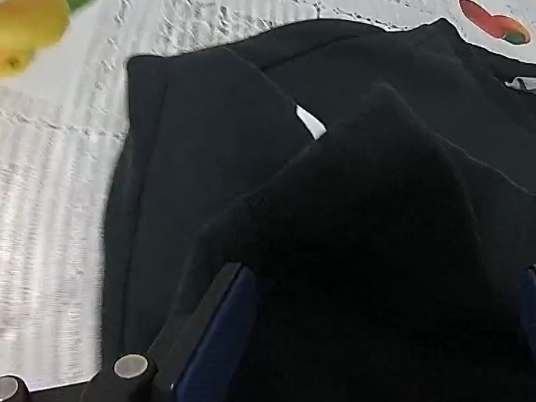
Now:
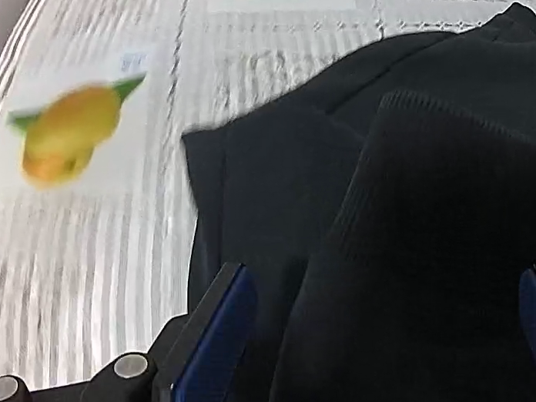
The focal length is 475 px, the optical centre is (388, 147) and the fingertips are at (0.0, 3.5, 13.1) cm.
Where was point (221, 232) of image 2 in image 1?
[145, 157]
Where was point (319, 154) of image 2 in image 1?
[246, 105]
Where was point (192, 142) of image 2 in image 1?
[137, 69]
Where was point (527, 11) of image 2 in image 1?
[451, 28]
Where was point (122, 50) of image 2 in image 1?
out of view
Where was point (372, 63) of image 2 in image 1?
[306, 38]
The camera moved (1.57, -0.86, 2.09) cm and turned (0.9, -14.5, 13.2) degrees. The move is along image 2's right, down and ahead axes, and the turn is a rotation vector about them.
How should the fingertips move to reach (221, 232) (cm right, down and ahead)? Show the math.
Match in image 1: (145, 157)
Lens distortion: too large to triangulate
Depth by eye ≈ 16.9 cm
Right of the camera ≈ -6.3 cm
Down from the camera ≈ 3.2 cm
From the fingertips = (right, down, depth) − fingertips = (-6.3, 3.2, 16.9) − (0.0, 3.5, 13.1) = (-6.3, -0.3, 3.8) cm
Would closing now pinch that exact spot? no
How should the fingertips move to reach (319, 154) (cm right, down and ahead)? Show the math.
Match in image 1: (246, 105)
Lens distortion: too large to triangulate
Depth by eye ≈ 19.0 cm
Right of the camera = (x − centre x) × depth ÷ focal length = (319 − 388) × 19.0 ÷ 475 = -2.8 cm
Down from the camera = (y − centre y) × depth ÷ focal length = (154 − 147) × 19.0 ÷ 475 = 0.3 cm
From the fingertips = (right, down, depth) − fingertips = (-2.8, 0.3, 19.0) − (0.0, 3.5, 13.1) = (-2.8, -3.2, 5.9) cm
Would closing now pinch that exact spot? no
